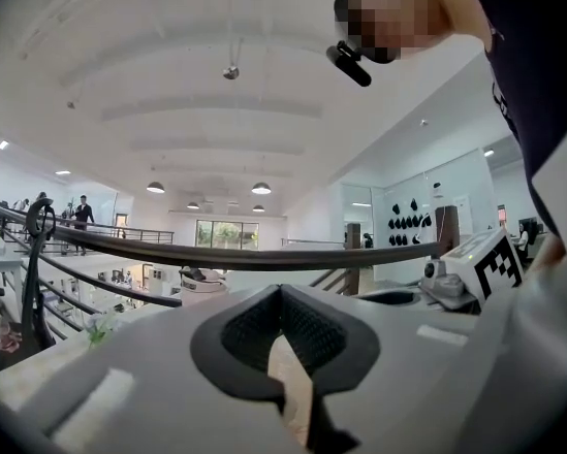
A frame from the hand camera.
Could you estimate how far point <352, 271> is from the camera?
7.6 ft
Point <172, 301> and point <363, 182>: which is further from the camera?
Point <363, 182>
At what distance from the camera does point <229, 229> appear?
20.3 ft
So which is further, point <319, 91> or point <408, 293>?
Point <319, 91>
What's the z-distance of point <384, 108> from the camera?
4.3 ft
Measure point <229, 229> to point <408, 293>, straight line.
21.2 ft
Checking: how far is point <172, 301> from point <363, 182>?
14.8 ft
